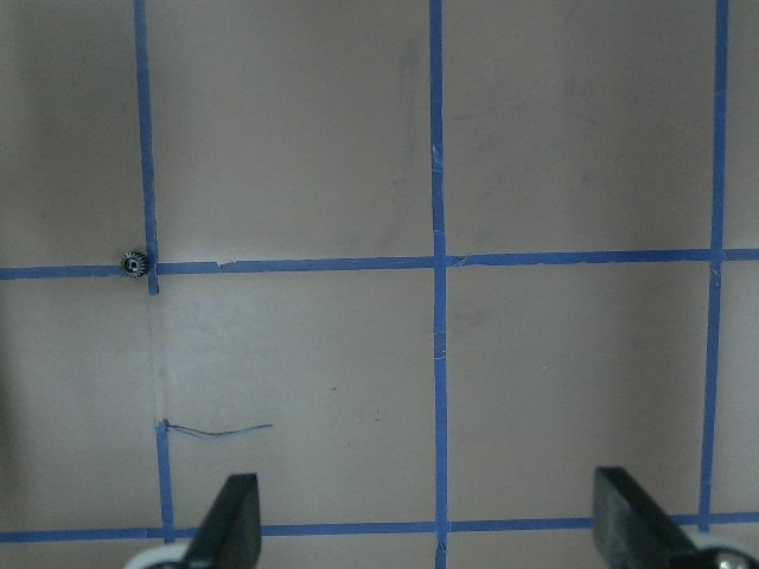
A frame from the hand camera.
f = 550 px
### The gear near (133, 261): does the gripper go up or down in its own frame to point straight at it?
up

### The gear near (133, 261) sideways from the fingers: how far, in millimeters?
left by 223

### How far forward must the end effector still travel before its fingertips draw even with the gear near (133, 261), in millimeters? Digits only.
312

